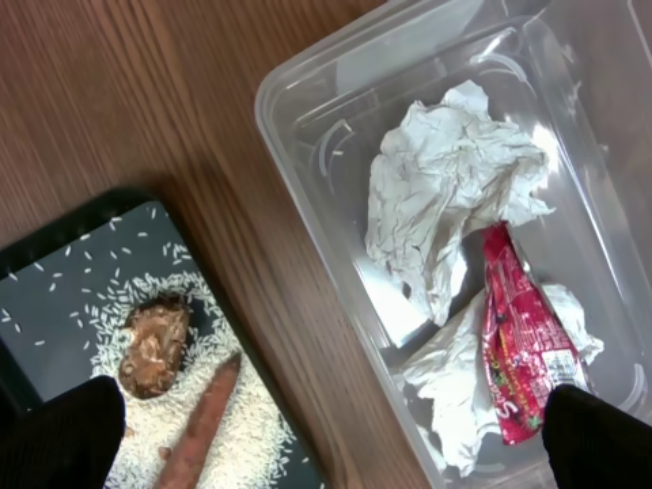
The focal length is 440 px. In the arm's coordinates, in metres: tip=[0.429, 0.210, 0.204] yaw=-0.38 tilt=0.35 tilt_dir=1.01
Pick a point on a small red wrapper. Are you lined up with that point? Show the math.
Small red wrapper: pixel (518, 345)
Going straight down, the gripper lands at: (313, 260)
Gap right in the image ≈ 0.125 m
Gap up in the image ≈ -0.047 m
Image right, in the arm's axes = (cos(yaw), sin(yaw)) = (cos(-0.38), sin(-0.38)) = (0.929, -0.371)
Image up, in the arm's axes = (-sin(yaw), cos(yaw)) = (0.371, 0.929)
Move = gap right × image right + gap up × image up = 0.125 × (0.929, -0.371) + (-0.047) × (0.371, 0.929) = (0.099, -0.090) m
Goal = tip + move = (0.429, 0.210) + (0.099, -0.090) = (0.528, 0.120) m
Length of the move = √(0.099² + (-0.090)²) = 0.134 m
Lined up (within 0.02 m)? 0.134 ≥ 0.02, so no
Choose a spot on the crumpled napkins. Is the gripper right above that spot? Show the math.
Crumpled napkins: pixel (444, 190)
Going straight down, the gripper lands at: (313, 260)
Gap right in the image ≈ 0.083 m
Gap up in the image ≈ 0.048 m
Image right, in the arm's axes = (cos(yaw), sin(yaw)) = (cos(-0.38), sin(-0.38)) = (0.929, -0.371)
Image up, in the arm's axes = (-sin(yaw), cos(yaw)) = (0.371, 0.929)
Move = gap right × image right + gap up × image up = 0.083 × (0.929, -0.371) + 0.048 × (0.371, 0.929) = (0.095, 0.014) m
Goal = tip + move = (0.429, 0.210) + (0.095, 0.014) = (0.524, 0.224) m
Length of the move = √(0.095² + 0.014²) = 0.096 m
Lined up (within 0.02 m)? 0.096 ≥ 0.02, so no
